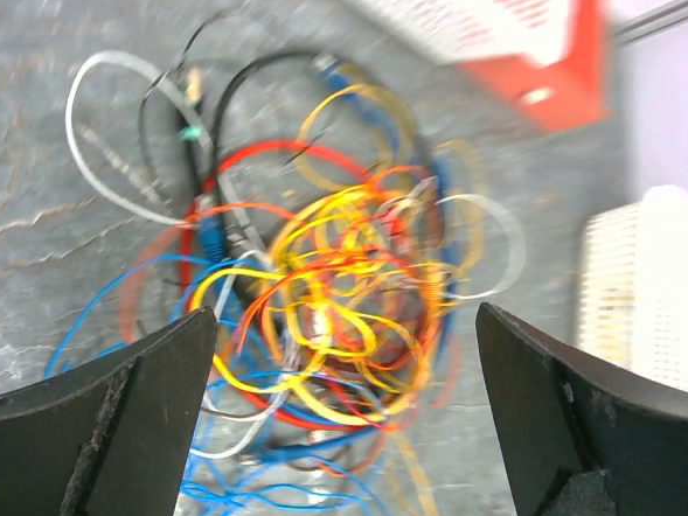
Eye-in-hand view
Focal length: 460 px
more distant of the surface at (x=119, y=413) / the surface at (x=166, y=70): surface at (x=166, y=70)
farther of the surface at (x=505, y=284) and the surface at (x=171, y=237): surface at (x=505, y=284)
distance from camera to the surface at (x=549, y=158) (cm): 56.3
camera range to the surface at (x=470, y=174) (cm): 46.4
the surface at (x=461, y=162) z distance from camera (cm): 45.7
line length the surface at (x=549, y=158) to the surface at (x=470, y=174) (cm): 16.6
